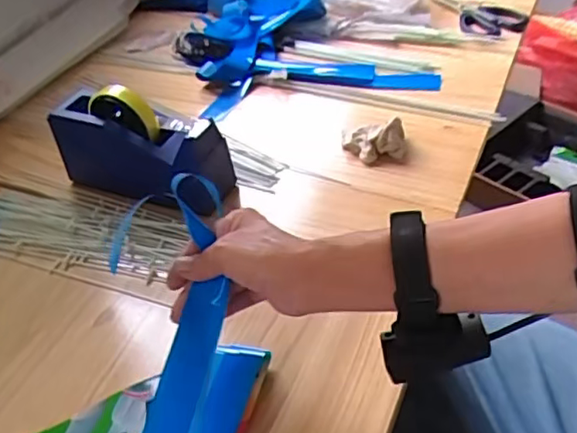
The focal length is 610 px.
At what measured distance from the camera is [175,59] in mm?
947

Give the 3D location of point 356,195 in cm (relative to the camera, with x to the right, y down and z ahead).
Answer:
(7.6, -2.3, 67.5)

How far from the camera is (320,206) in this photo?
0.665 m

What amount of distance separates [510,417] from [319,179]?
319mm

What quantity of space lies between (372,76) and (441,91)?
0.340 feet

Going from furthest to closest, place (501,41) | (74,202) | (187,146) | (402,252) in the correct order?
(501,41)
(74,202)
(187,146)
(402,252)

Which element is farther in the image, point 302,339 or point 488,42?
point 488,42

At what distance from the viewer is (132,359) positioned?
1.799ft

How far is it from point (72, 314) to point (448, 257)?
1.276 ft

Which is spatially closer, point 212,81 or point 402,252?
point 402,252

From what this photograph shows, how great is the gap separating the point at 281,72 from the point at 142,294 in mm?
411

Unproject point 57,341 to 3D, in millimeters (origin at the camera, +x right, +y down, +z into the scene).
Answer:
(-219, 119, 580)

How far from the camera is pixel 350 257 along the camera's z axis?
1.320ft

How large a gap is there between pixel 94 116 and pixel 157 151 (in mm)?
79

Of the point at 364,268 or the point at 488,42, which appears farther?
the point at 488,42

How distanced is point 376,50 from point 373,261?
58.9cm

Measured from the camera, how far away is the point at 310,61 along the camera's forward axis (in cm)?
92.1

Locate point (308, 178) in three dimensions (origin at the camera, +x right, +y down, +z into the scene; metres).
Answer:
(0.023, -0.044, 0.698)

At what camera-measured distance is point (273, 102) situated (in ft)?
2.924

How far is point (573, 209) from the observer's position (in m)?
0.347

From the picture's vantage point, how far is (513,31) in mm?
884

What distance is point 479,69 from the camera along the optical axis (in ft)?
2.767

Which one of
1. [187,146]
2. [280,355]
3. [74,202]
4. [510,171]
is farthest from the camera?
[510,171]
